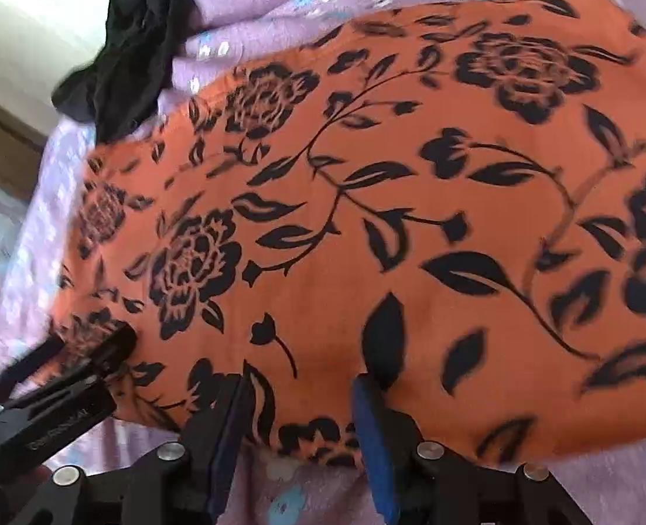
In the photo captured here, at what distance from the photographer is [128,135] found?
39.2 cm

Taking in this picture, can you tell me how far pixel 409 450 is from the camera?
0.08m

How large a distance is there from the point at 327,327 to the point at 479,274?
0.06 meters

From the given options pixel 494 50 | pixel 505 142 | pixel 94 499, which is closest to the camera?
pixel 94 499

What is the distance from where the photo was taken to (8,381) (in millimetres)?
155

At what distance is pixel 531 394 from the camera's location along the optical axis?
10.0cm

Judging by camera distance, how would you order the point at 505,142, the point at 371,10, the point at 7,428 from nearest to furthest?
the point at 7,428
the point at 505,142
the point at 371,10

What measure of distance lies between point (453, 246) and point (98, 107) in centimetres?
49.7

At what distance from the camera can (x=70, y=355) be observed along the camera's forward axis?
21.2 cm

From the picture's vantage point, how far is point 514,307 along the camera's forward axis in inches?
4.51

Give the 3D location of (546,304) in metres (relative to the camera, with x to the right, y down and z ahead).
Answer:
(0.079, 0.014, 0.109)

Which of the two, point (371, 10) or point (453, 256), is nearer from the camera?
point (453, 256)

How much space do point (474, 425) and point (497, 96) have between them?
14.7 cm

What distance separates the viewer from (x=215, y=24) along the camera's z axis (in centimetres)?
40.9

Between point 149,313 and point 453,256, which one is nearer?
point 453,256

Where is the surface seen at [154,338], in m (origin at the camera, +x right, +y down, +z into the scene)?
(-0.092, 0.041, 0.180)

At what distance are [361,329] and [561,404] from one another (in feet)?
0.26

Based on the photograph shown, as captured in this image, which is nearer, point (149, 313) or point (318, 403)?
point (318, 403)

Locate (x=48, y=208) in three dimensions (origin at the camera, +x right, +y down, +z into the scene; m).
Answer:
(-0.484, -0.105, 0.503)

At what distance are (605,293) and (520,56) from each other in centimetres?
13.4

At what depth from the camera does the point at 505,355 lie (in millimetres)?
110

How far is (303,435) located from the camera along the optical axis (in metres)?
0.13

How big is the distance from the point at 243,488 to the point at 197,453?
0.299ft
